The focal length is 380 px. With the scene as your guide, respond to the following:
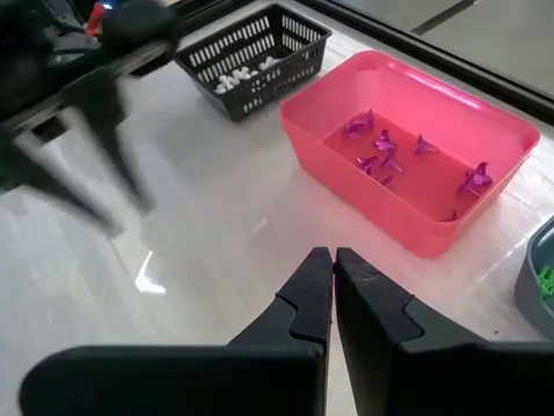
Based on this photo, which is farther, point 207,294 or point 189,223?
point 189,223

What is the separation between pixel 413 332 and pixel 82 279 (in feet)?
1.13

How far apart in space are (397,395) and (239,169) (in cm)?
34.2

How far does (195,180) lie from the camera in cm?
39.0

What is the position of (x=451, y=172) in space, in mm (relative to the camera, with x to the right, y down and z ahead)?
(161, -33, 336)

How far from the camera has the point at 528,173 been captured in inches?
12.76

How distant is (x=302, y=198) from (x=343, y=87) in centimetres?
11.9

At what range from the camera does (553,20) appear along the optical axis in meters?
1.77

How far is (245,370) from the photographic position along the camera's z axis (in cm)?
3.5

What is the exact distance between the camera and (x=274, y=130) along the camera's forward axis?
415mm

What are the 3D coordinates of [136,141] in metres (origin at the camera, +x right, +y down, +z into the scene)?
(-0.160, -0.076, 0.444)

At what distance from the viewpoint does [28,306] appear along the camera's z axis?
0.34 meters

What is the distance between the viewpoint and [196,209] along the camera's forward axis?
0.37 meters

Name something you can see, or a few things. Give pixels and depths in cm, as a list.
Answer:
- black basket [246, 52]: 48.0 cm
- pink bin [410, 143]: 36.3 cm

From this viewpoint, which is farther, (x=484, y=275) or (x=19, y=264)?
(x=19, y=264)

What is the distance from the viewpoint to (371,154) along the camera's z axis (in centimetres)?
36.5

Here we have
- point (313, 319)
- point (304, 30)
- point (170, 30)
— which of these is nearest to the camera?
point (313, 319)
